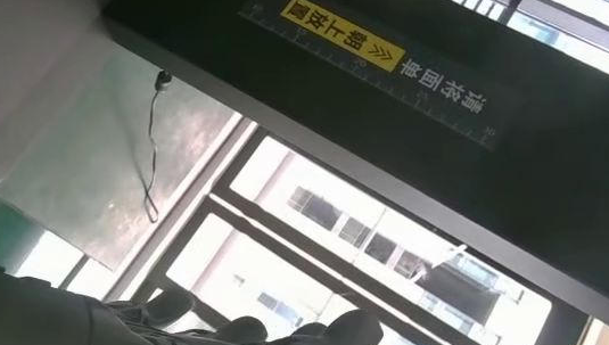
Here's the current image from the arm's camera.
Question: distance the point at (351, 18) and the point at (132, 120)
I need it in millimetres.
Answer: Approx. 273 millimetres

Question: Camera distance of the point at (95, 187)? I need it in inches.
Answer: Approx. 20.6 inches

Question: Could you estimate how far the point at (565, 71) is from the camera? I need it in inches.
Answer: Approx. 13.0 inches

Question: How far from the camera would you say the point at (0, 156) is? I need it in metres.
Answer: Approx. 0.318 metres

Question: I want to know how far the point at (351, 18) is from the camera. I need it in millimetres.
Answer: Approx. 342 millimetres

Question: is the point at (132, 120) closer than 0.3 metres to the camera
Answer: Nope

